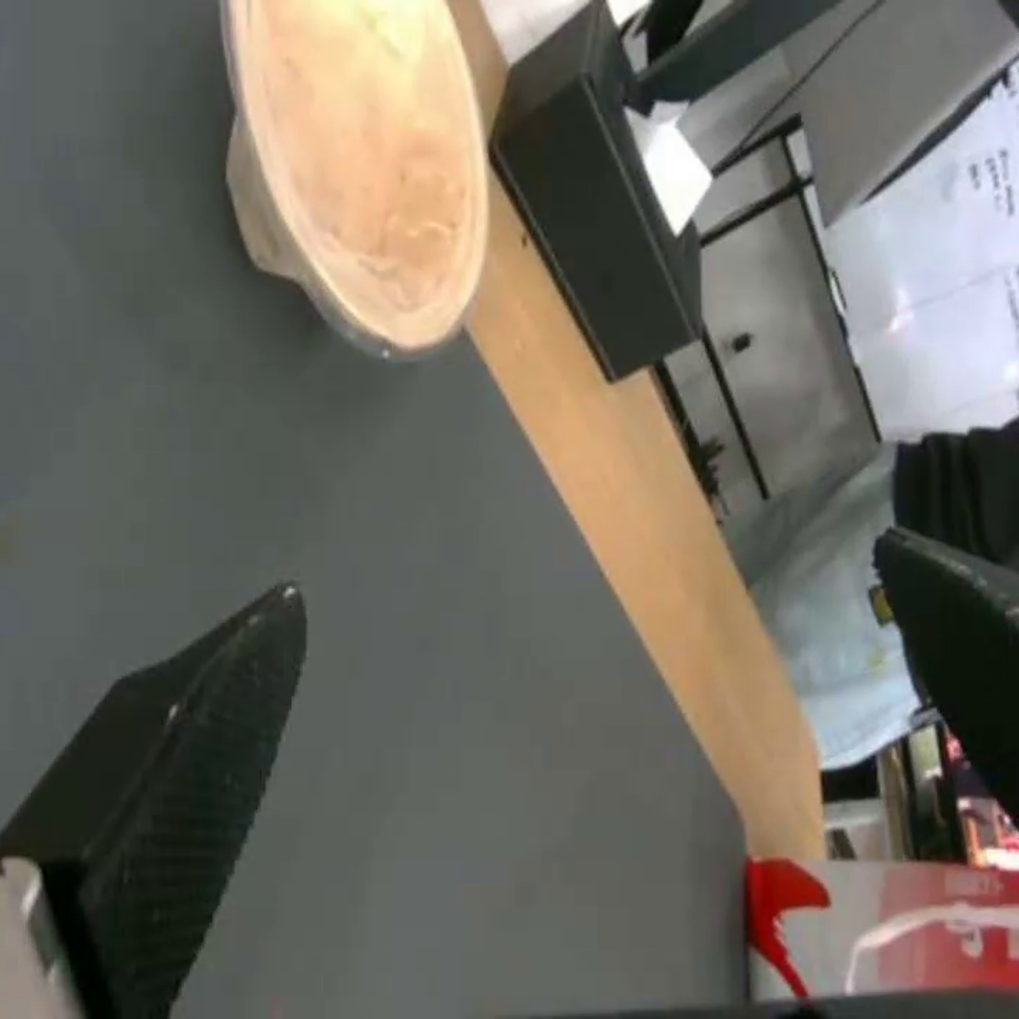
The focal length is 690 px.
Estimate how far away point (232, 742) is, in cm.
9.5
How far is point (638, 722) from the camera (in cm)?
56.1
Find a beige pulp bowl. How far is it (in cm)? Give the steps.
Pixel: (360, 171)
Opposite edges: (227, 181), (491, 171)
Span in the image = sqrt((491 - 227)**2 + (181 - 171)**2) = 264 px
Physical span ~ 13.7 cm
Distance = focal length * physical span / span in the image = 690 * 13.7 / 264 = 35.8 cm
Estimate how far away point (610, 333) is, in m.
0.616
